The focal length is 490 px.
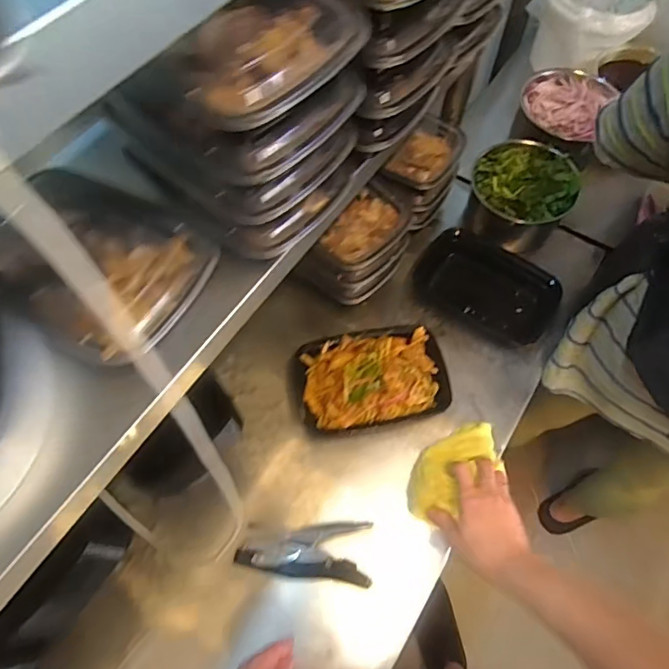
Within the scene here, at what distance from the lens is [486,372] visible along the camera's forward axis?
733mm

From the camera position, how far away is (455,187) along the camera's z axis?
866 mm

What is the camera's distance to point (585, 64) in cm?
89.3

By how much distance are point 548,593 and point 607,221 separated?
2.167ft

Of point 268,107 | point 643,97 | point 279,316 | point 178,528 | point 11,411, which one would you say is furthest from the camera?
point 279,316

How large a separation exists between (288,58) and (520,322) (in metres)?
0.56

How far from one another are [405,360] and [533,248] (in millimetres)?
307

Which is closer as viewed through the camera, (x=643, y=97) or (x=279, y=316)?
(x=643, y=97)

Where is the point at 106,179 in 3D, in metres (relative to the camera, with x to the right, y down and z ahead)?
(-0.215, -0.147, 0.461)

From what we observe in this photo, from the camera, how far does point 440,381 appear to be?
0.68 meters

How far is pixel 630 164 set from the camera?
0.53m

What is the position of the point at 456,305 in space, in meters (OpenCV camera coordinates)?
(0.192, -0.046, 0.767)

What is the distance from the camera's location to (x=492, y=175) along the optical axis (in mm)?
762

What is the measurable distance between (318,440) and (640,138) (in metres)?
0.52

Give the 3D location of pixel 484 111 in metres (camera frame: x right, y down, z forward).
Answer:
(0.358, -0.532, 1.150)

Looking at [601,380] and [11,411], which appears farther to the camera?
[601,380]

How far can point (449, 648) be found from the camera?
122.5 centimetres

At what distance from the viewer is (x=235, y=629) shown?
22.83 inches

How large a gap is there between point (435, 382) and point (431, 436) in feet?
0.25

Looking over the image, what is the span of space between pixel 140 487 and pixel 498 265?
0.61 m

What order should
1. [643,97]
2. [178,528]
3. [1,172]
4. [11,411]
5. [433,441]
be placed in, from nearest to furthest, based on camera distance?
[1,172] → [11,411] → [643,97] → [178,528] → [433,441]

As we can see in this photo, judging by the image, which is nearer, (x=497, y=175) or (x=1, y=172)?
(x=1, y=172)

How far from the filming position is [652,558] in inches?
50.65
